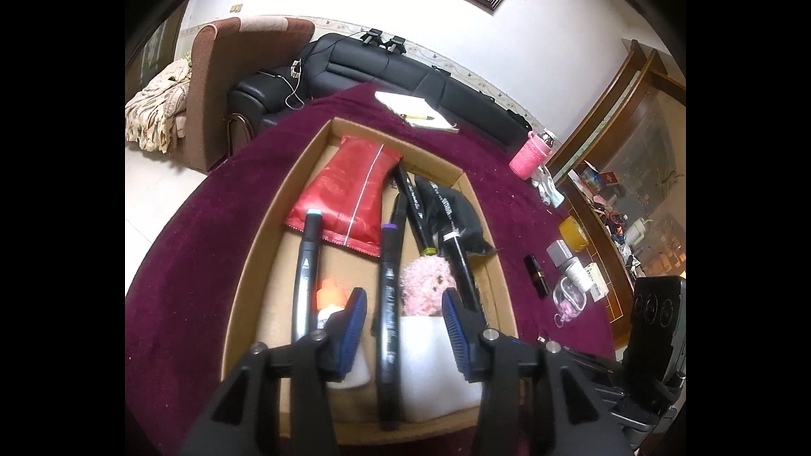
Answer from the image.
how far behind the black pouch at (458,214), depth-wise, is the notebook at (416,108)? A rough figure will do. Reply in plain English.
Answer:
Depth-wise, the notebook at (416,108) exceeds the black pouch at (458,214) by 29 cm.
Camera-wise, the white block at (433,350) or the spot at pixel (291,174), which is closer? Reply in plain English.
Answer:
Weighing the white block at (433,350) against the spot at pixel (291,174) for camera distance, the nearer is the white block at (433,350).
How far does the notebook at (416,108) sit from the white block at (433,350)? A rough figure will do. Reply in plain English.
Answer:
The distance of the white block at (433,350) from the notebook at (416,108) is about 56 cm.
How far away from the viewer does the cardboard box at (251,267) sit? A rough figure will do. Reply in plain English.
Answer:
The range from the camera to the cardboard box at (251,267) is 10 cm.
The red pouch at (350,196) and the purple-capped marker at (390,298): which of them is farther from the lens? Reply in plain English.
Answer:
For the red pouch at (350,196) versus the purple-capped marker at (390,298), the deeper object is the red pouch.
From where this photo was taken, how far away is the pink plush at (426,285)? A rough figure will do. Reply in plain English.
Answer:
Looking through the camera, the pink plush at (426,285) is about 16 cm away.
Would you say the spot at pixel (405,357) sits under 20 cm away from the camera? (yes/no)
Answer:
yes
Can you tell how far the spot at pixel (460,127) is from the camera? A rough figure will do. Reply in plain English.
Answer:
Looking through the camera, the spot at pixel (460,127) is about 61 cm away.
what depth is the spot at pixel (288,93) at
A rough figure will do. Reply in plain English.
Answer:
The camera is separated from the spot at pixel (288,93) by 89 cm.
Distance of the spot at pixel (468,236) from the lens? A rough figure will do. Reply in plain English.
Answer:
Seen from the camera, the spot at pixel (468,236) lies at a depth of 19 cm.
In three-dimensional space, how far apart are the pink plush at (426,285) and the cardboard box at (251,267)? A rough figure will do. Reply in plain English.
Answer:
Measured in 3D, the distance from the pink plush at (426,285) to the cardboard box at (251,267) is 12 cm.
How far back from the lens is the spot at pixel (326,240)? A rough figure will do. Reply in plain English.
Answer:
The spot at pixel (326,240) has a depth from the camera of 16 cm.
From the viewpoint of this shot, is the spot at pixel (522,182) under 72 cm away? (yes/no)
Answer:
yes
